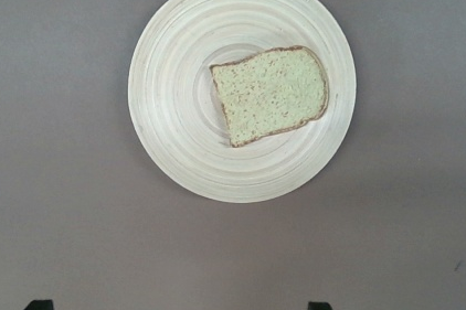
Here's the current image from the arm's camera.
- width of the bread at x=272, y=92: 5.7 in
- measured depth of the bread at x=272, y=92: 22.8 in
- the plate at x=224, y=18 observed depth: 22.5 in
- est. distance the plate at x=224, y=18 to the bread at x=272, y=92: 4.6 in
